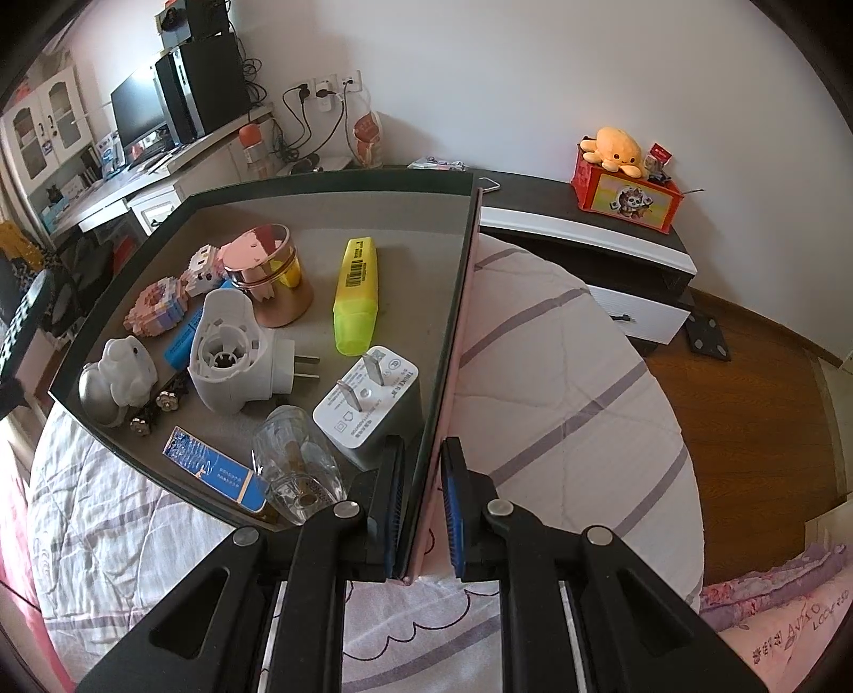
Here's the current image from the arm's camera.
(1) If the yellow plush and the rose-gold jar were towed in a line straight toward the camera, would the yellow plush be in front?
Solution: No
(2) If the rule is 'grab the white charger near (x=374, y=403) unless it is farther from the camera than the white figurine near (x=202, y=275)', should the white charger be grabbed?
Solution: Yes
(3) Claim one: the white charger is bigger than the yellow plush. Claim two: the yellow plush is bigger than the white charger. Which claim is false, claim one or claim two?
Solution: Claim one
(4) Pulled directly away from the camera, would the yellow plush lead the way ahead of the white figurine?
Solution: Yes
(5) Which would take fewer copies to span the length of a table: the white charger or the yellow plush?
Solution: The yellow plush
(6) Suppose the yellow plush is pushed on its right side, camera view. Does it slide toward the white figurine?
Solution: Yes
